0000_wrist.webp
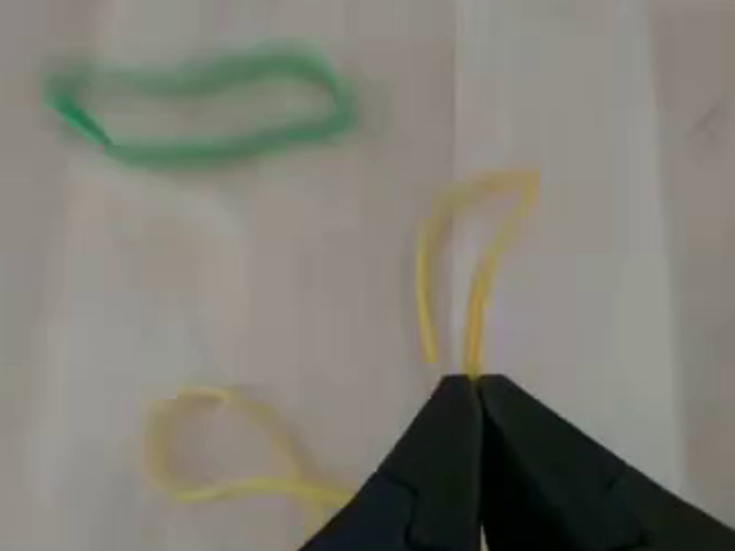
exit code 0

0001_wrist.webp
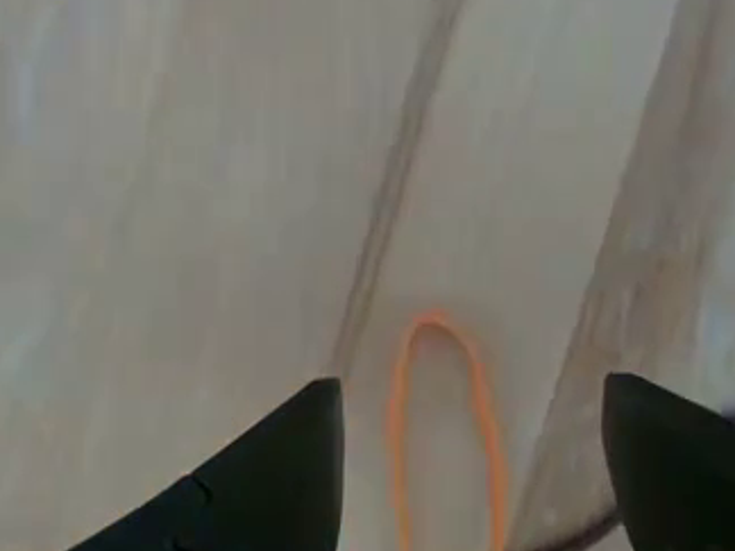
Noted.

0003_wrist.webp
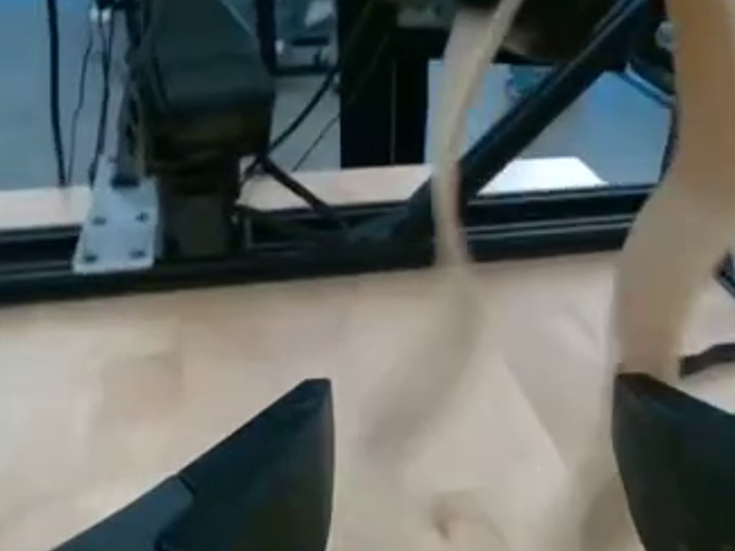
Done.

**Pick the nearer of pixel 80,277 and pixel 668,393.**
I'd say pixel 668,393.

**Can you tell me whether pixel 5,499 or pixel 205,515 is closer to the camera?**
Pixel 205,515 is closer.

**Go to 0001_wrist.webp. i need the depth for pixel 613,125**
The depth is 6.0 inches.

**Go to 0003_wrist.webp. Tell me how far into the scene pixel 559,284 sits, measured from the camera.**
Somewhere near 20.1 inches.

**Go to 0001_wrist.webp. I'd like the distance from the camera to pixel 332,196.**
6.1 inches, roughly.

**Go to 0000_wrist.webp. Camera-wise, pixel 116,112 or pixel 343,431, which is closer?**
Pixel 343,431, I think.

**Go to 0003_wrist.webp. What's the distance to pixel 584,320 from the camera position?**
Somewhere near 18.6 inches.

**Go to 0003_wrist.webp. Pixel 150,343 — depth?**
17.7 inches.

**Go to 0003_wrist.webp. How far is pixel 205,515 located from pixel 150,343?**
approx 15.8 inches

